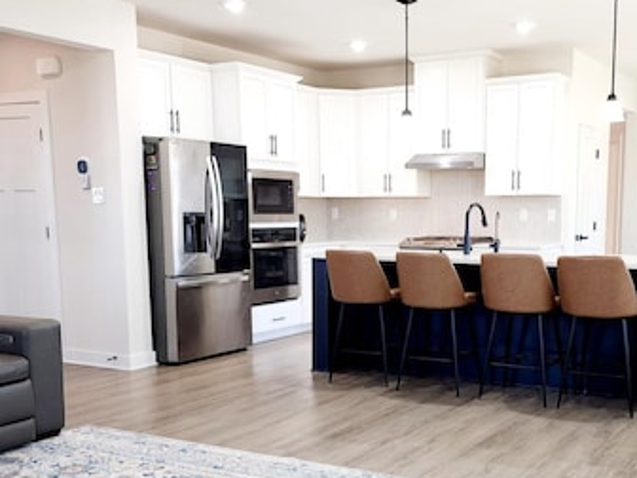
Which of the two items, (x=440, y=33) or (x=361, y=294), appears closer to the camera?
(x=361, y=294)

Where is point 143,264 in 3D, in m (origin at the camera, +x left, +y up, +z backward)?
(1.35, -0.21, -5.85)

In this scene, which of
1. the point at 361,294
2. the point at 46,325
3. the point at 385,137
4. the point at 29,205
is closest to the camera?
the point at 46,325

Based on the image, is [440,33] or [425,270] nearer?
[425,270]

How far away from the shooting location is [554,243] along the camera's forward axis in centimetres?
697

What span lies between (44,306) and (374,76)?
4204 millimetres

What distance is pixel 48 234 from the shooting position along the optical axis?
6105 mm

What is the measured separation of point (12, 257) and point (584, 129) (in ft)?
17.7

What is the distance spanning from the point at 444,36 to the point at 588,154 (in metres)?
2.03

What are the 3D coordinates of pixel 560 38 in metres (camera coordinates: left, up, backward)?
(-2.18, 1.80, -6.47)

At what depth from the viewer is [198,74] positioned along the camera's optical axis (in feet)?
21.5

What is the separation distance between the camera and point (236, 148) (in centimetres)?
629

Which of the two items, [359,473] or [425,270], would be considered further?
[425,270]

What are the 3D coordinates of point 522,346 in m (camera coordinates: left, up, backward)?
(-1.38, -0.72, -4.78)

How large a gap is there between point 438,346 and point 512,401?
0.79 m

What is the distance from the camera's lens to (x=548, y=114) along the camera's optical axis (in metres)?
6.63

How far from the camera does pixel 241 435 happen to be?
3959 millimetres

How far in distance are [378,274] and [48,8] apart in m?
2.86

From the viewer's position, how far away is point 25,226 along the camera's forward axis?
6226mm

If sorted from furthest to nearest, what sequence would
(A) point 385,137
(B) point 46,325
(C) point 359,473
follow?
(A) point 385,137 > (B) point 46,325 > (C) point 359,473

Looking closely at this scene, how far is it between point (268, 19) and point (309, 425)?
3520 millimetres

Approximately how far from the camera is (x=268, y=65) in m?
7.77

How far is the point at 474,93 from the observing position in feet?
23.1
